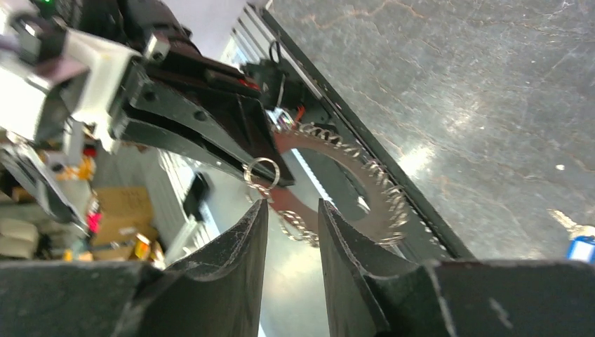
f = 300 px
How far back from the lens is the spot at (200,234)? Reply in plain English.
The spot at (200,234) is at a depth of 88.7 cm.
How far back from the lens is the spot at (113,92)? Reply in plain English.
The spot at (113,92) is at a depth of 19.7 cm.
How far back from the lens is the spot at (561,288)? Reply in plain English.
The spot at (561,288) is at a depth of 3.2 cm.
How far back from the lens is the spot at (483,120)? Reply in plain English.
The spot at (483,120) is at a depth of 41.6 cm.
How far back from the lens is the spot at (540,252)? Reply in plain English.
The spot at (540,252) is at a depth of 37.3 cm.
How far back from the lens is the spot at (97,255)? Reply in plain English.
The spot at (97,255) is at a depth of 281.4 cm.
